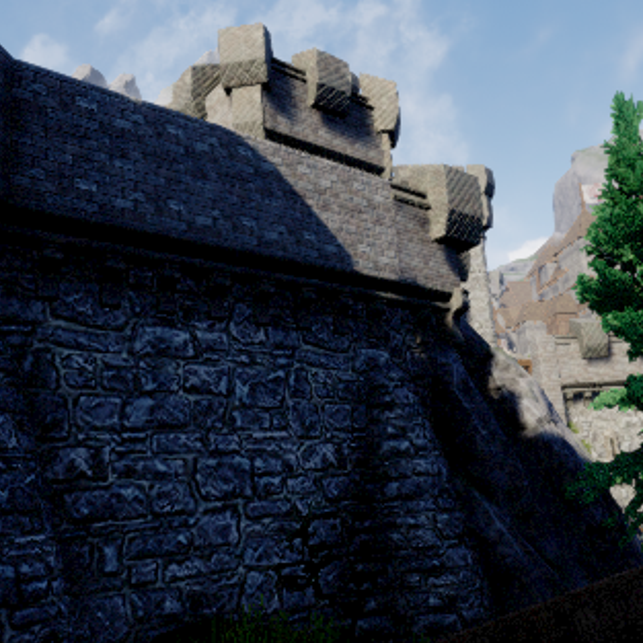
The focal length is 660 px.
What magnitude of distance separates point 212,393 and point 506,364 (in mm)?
8647

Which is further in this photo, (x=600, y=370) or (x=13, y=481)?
(x=600, y=370)

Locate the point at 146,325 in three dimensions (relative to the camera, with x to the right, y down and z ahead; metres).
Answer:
(-3.04, 0.10, 11.64)

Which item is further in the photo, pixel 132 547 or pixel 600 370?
pixel 600 370

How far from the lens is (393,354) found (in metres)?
15.1

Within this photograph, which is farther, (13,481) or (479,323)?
(479,323)

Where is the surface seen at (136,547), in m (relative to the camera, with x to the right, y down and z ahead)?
(-2.97, 3.66, 10.53)

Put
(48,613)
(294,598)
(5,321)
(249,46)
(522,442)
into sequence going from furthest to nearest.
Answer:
1. (249,46)
2. (522,442)
3. (294,598)
4. (5,321)
5. (48,613)

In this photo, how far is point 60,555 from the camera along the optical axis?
931 centimetres

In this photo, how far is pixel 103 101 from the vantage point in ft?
38.4

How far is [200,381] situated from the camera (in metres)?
12.0

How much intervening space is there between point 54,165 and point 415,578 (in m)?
9.80

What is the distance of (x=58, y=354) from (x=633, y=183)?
1225cm

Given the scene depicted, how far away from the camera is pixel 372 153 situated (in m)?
22.1

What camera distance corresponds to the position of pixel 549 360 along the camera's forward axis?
33249 millimetres

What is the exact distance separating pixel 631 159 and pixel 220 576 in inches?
479

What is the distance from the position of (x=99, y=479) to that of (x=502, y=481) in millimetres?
8541

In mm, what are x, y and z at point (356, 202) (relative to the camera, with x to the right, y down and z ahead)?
(801, -2643, 14904)

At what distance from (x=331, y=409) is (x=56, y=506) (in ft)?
18.6

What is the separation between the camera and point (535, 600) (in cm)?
1265

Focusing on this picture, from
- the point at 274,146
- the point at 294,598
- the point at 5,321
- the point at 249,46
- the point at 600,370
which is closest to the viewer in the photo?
the point at 5,321

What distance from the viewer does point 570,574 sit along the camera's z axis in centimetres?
1376

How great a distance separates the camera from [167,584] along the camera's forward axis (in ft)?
35.0
